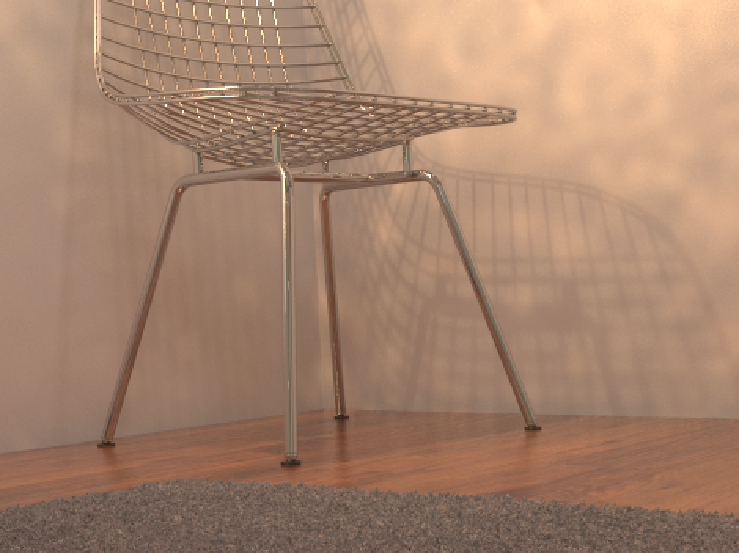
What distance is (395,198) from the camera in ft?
8.09

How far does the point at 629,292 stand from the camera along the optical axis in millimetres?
2173

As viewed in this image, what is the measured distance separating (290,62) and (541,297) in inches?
25.6

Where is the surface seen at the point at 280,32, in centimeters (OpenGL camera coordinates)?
(-15, 43, -254)

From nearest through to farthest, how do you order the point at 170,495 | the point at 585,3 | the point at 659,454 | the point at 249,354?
the point at 170,495, the point at 659,454, the point at 585,3, the point at 249,354

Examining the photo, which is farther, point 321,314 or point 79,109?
point 321,314

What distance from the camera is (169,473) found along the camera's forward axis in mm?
1705

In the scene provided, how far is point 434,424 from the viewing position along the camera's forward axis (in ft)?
7.13

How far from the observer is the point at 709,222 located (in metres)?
2.09

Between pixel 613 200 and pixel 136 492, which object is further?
pixel 613 200

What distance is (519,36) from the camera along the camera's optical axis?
2.30m

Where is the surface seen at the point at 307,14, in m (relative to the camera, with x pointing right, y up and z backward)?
(-0.11, 0.47, -2.59)

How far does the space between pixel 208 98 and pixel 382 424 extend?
2.18 feet

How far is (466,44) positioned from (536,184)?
0.27m

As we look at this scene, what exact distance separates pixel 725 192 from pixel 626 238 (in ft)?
0.59

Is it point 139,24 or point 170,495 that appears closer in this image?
point 170,495

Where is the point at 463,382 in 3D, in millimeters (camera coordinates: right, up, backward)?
(161, -182, -2381)

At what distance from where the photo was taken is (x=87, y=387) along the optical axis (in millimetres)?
2162

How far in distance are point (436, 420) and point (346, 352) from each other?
1.11 feet

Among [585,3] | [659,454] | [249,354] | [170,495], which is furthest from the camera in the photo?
[249,354]

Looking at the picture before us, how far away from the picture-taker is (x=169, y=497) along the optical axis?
1.34m

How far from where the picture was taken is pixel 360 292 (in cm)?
252

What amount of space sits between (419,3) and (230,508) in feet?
4.51
